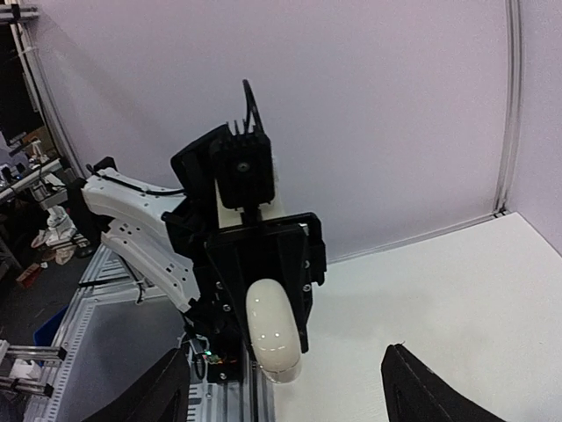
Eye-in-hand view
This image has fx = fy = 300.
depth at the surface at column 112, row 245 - 17.5 inches.
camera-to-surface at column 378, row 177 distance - 25.3 inches.
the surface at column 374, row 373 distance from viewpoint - 17.3 inches.
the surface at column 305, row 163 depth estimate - 24.0 inches.
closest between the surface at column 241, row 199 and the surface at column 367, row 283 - The surface at column 241, row 199.
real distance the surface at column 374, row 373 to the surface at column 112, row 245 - 19.2 inches.
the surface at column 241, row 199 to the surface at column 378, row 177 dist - 20.3 inches.
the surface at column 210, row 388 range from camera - 18.6 inches.
